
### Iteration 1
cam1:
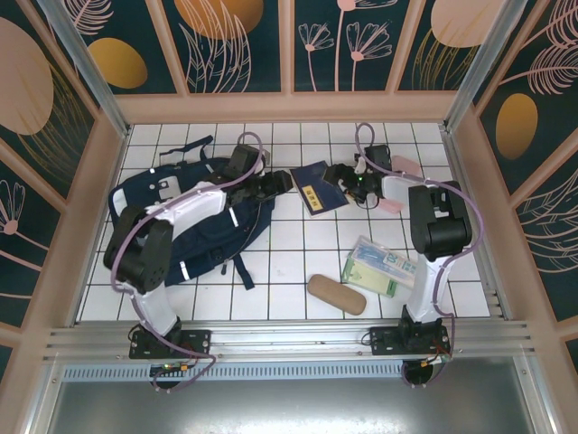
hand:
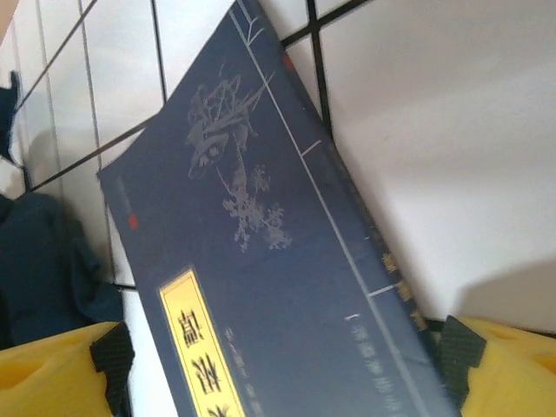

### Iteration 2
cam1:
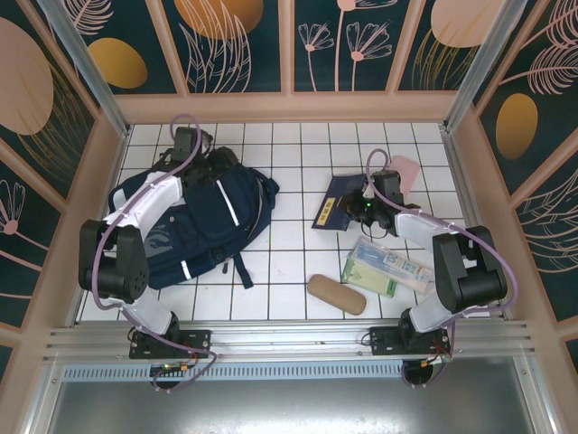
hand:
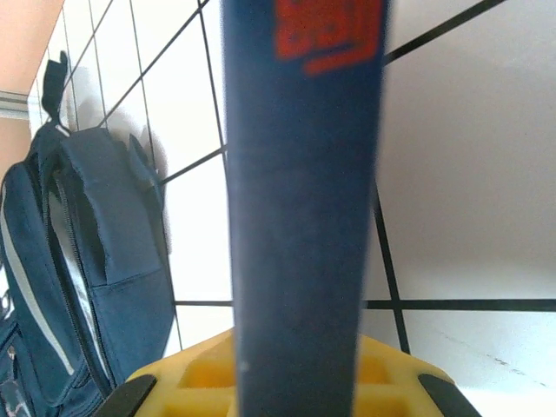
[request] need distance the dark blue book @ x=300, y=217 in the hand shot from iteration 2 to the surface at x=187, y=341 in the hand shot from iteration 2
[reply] 266 mm
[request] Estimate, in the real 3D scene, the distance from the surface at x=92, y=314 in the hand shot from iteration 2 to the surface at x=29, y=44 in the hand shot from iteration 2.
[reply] 514 mm
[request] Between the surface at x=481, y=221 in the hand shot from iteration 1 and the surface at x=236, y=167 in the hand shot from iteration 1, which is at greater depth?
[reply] The surface at x=236, y=167 in the hand shot from iteration 1
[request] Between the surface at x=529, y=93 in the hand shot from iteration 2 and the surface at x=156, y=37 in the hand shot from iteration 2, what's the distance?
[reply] 268 mm
